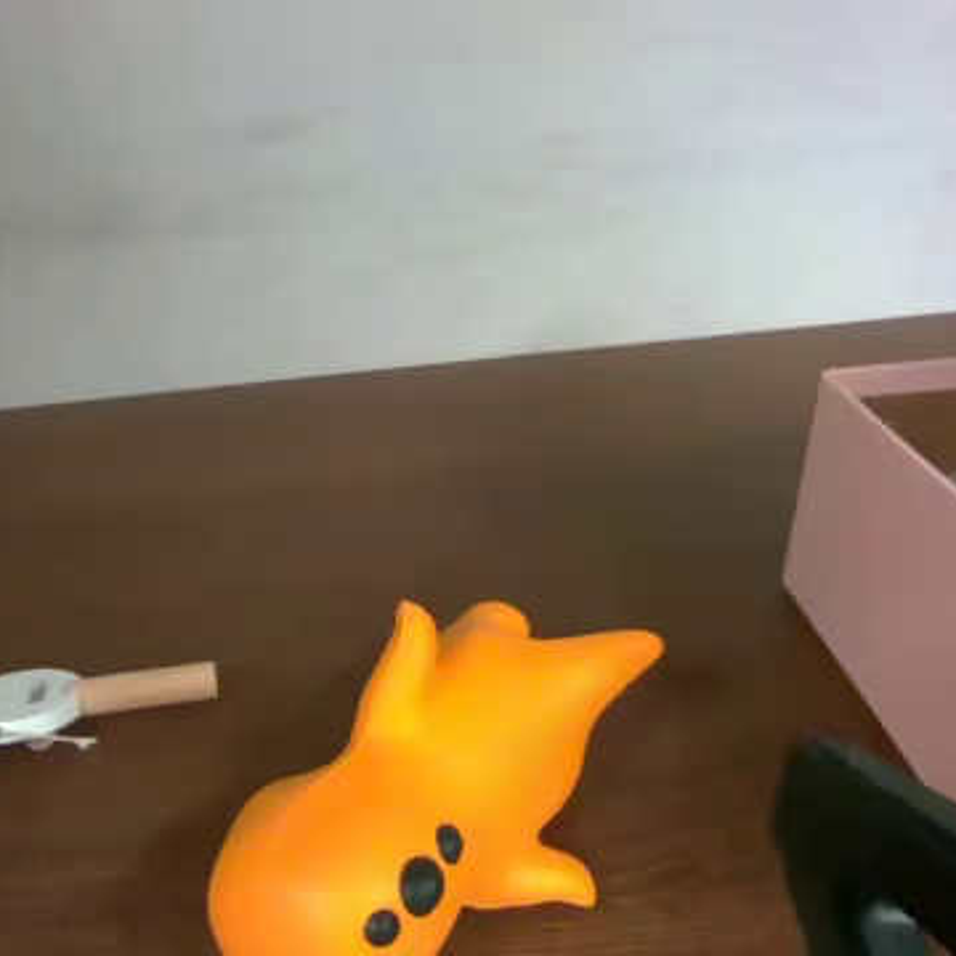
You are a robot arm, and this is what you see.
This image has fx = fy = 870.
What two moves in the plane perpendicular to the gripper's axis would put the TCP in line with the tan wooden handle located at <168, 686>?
The in-plane displacement from the gripper axis to the tan wooden handle located at <168, 686> amounts to 0.081 meters to the left and 0.151 meters down.

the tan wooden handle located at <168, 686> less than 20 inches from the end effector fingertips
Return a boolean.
true

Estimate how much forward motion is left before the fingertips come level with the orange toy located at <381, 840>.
In the pointing direction, the distance still to close between the jaws and the orange toy located at <381, 840> is 0.082 meters.

